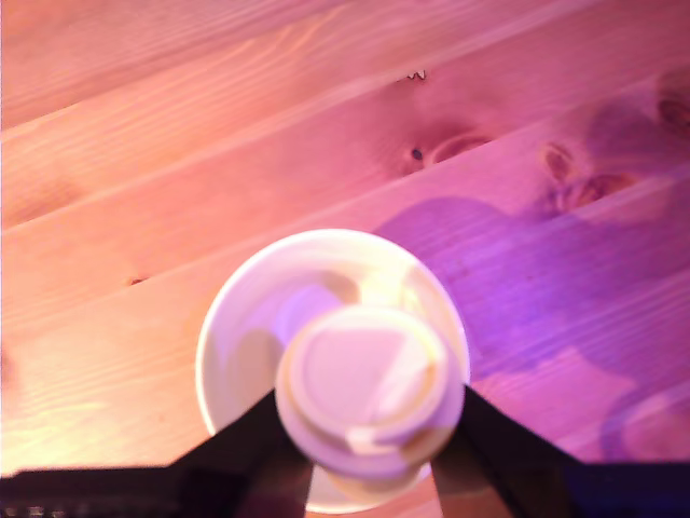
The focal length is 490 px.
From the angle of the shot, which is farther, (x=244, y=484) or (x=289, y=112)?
(x=289, y=112)

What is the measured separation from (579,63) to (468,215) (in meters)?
0.097

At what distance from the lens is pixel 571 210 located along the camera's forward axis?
232mm

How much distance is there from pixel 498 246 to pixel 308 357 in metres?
0.163

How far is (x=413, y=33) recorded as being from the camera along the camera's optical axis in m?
0.244

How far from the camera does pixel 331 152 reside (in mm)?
235

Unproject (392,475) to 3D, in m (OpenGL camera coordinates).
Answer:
(0.007, -0.034, -0.078)

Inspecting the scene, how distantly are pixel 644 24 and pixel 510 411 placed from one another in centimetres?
20.6

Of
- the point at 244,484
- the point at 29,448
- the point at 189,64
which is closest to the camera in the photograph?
the point at 244,484

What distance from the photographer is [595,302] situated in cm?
22.6

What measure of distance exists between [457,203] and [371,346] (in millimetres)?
158

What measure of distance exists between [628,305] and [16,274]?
28.0 centimetres

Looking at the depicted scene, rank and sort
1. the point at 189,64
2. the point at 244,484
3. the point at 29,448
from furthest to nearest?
the point at 189,64 > the point at 29,448 > the point at 244,484

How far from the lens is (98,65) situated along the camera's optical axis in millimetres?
239

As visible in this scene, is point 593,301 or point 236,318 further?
point 593,301

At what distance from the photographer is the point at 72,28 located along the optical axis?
0.242 meters

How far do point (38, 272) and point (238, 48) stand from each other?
0.142 meters

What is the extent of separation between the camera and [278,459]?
0.086m

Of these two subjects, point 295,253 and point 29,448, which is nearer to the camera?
point 295,253

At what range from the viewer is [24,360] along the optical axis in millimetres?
217

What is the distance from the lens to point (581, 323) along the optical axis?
22.4cm

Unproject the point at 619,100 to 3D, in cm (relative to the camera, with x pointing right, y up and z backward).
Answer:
(13.3, 8.0, -24.1)

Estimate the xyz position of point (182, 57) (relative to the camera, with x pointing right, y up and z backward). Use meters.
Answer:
(-0.081, 0.101, -0.240)
